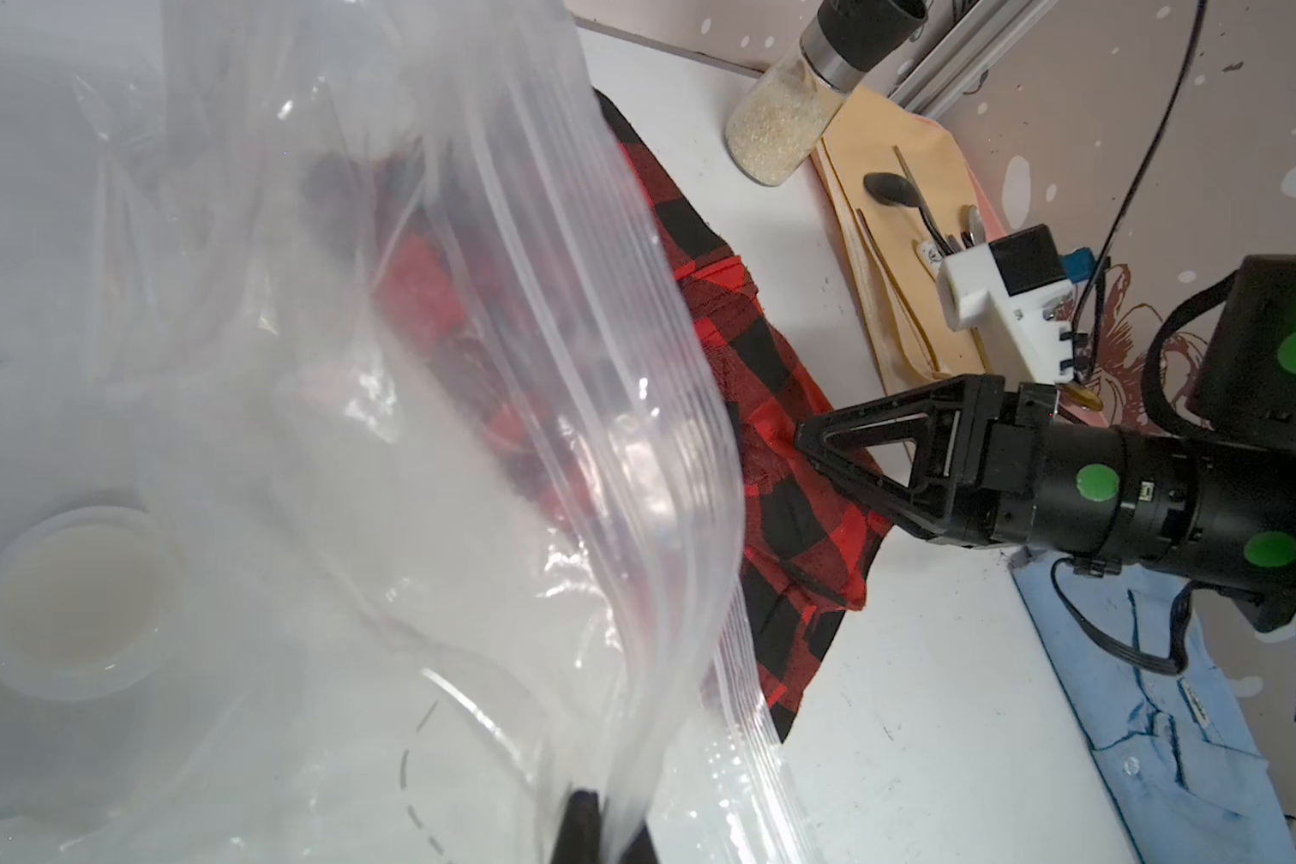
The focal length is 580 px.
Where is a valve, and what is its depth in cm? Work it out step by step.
Location: (75, 604)
Endpoints: (75, 509), (75, 702)
Size in the image = 702 - 509 = 193 px
Actual size ~ 5.6 cm
Depth = focal length * actual size / size in the image = 580 * 5.6 / 193 = 16.8 cm
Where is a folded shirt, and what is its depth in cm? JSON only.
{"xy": [783, 526], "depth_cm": 28.7}
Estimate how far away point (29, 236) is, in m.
0.21
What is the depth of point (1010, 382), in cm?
28.0
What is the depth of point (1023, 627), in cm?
41.2
